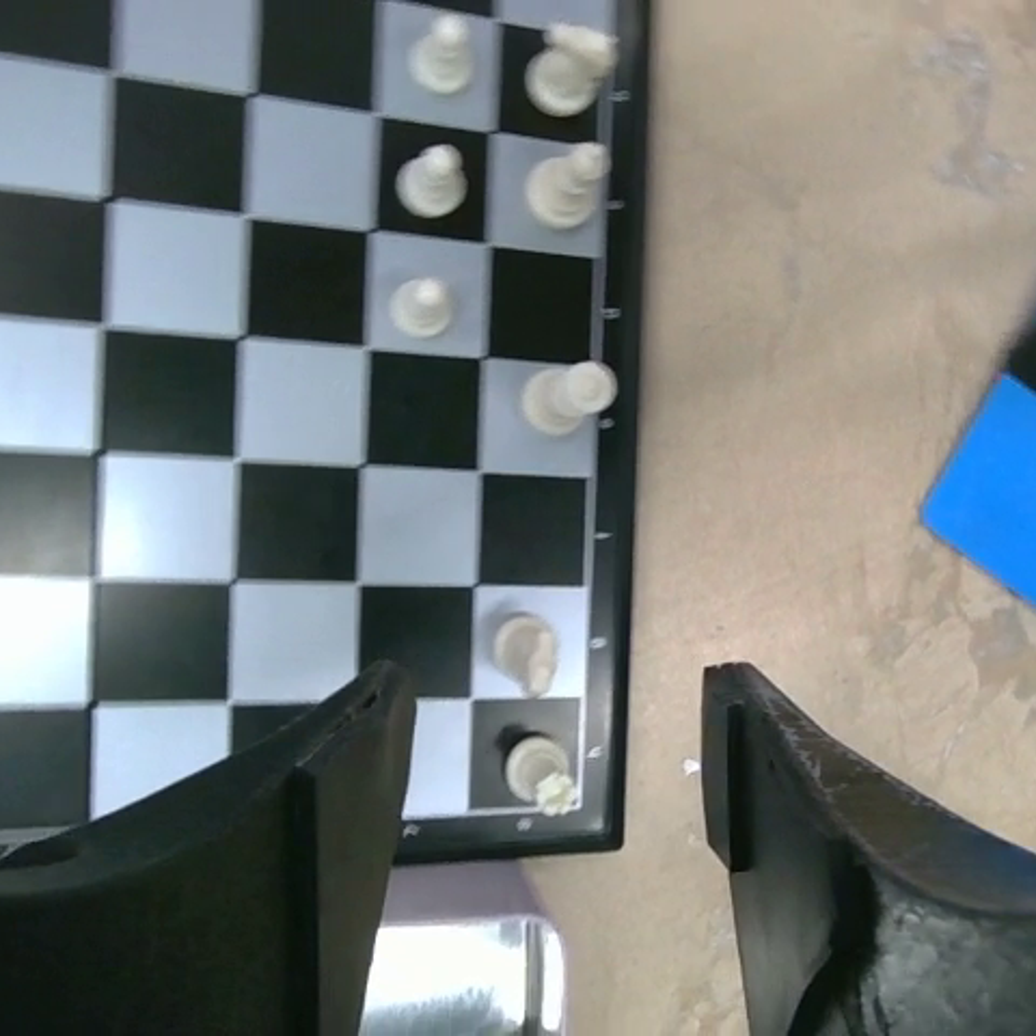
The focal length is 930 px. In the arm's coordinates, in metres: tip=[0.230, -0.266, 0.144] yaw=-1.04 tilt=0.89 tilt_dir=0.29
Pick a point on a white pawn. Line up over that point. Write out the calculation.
White pawn: at (430, 182)
Going straight down, the gripper lands at: (469, 627)
Error right in the image ≈ -0.014 m
Error up in the image ≈ 0.116 m
Image right, in the arm's axes = (cos(yaw), sin(yaw)) = (cos(-1.04), sin(-1.04)) = (0.506, -0.862)
Image up, in the arm's axes = (-sin(yaw), cos(yaw)) = (0.862, 0.506)
Move = error right × image right + error up × image up = -0.014 × (0.506, -0.862) + 0.116 × (0.862, 0.506) = (0.093, 0.071) m
New position = tip + move = (0.230, -0.266) + (0.093, 0.071) = (0.323, -0.195) m
Length of the move = √(0.093² + 0.071²) = 0.117 m
Already lined up (within 0.02 m)? 0.117 ≥ 0.02, so no
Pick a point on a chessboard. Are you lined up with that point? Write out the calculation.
Chessboard: at (104, 486)
Going straight down, the gripper lands at: (469, 627)
Error right in the image ≈ -0.092 m
Error up in the image ≈ 0.037 m
Image right, in the arm's axes = (cos(yaw), sin(yaw)) = (cos(-1.04), sin(-1.04)) = (0.506, -0.862)
Image up, in the arm's axes = (-sin(yaw), cos(yaw)) = (0.862, 0.506)
Move = error right × image right + error up × image up = -0.092 × (0.506, -0.862) + 0.037 × (0.862, 0.506) = (-0.015, 0.098) m
New position = tip + move = (0.230, -0.266) + (-0.015, 0.098) = (0.215, -0.168) m
Length of the move = √((-0.015)² + 0.098²) = 0.099 m
Lined up (within 0.02 m)? 0.099 ≥ 0.02, so no
